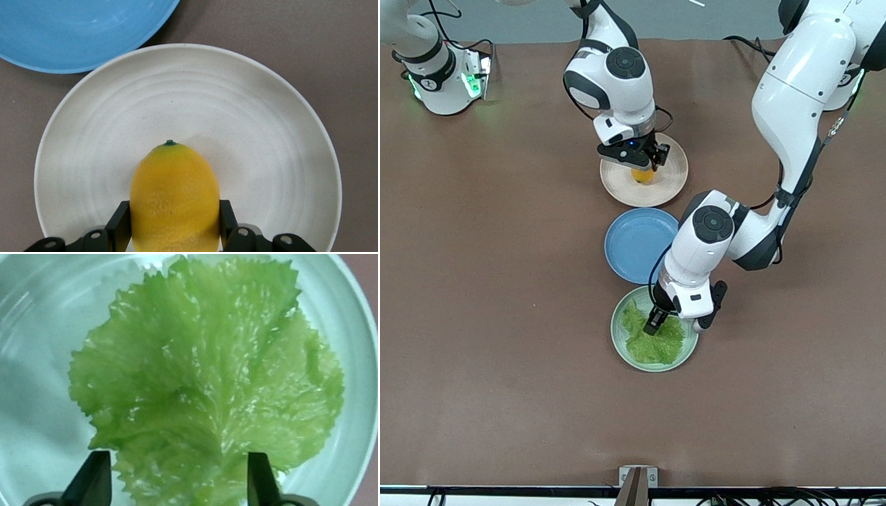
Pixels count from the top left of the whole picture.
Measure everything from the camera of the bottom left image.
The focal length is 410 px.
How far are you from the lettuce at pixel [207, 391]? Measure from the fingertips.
Approximately 4.2 centimetres.
